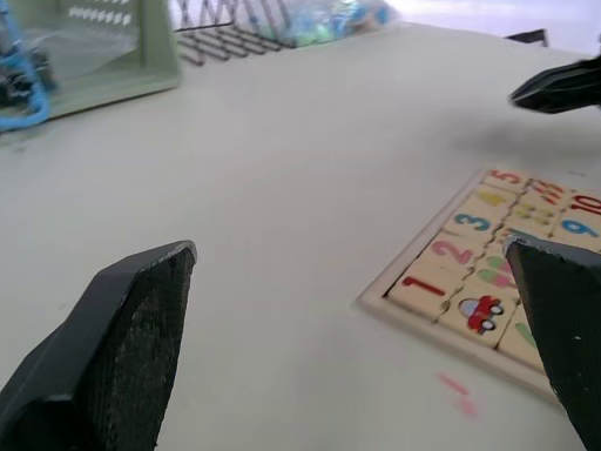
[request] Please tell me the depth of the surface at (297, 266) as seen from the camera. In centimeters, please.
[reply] approximately 25.6 centimeters
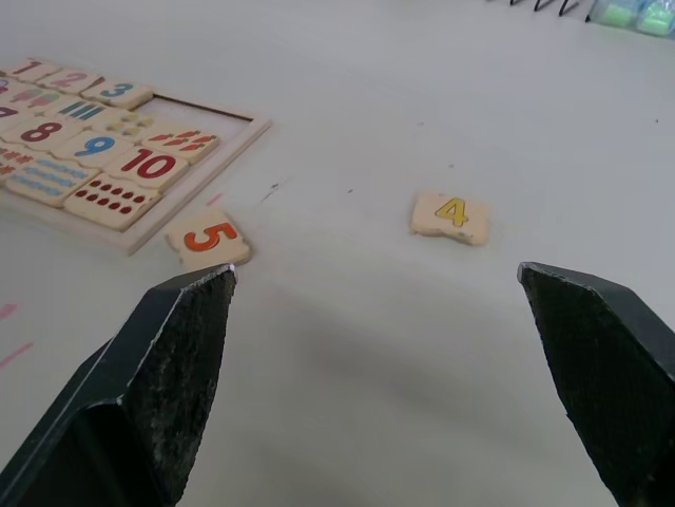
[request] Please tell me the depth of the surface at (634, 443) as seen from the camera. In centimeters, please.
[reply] approximately 6.3 centimeters
